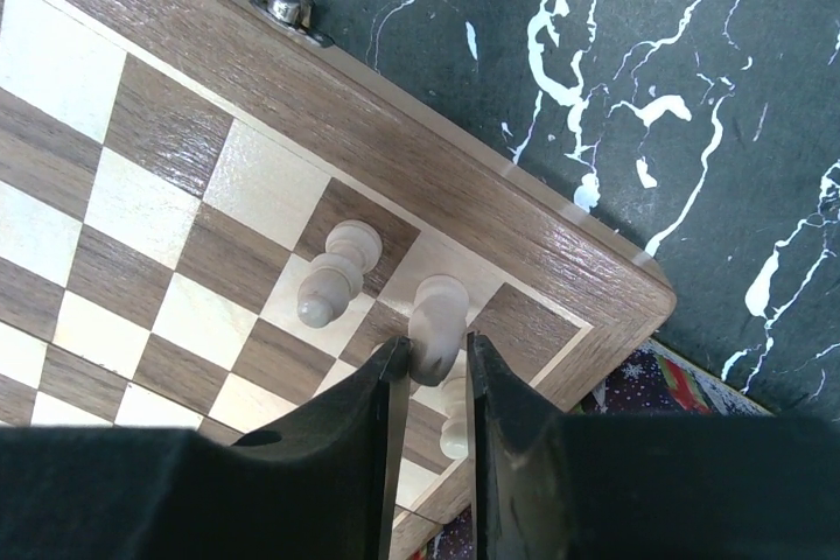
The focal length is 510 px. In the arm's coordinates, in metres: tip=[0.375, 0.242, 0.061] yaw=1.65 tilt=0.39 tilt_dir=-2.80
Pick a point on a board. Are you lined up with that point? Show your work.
Board: pixel (181, 146)
Where the gripper would land: (435, 345)
Offset right in the image ≈ -0.075 m
Offset up in the image ≈ 0.053 m
Image right, in the arm's axes = (cos(yaw), sin(yaw)) = (cos(1.65), sin(1.65)) = (-0.079, 0.997)
Image up, in the arm's axes = (-sin(yaw), cos(yaw)) = (-0.997, -0.079)
Move = offset right · image right + offset up · image up = -0.075 · (-0.079, 0.997) + 0.053 · (-0.997, -0.079) = (-0.047, -0.079) m
Goal = tip + move = (0.375, 0.242) + (-0.047, -0.079) = (0.328, 0.163) m
Distance to move = √((-0.047)² + (-0.079)²) = 0.092 m
Lined up (within 0.02 m)? 0.092 ≥ 0.02, so no
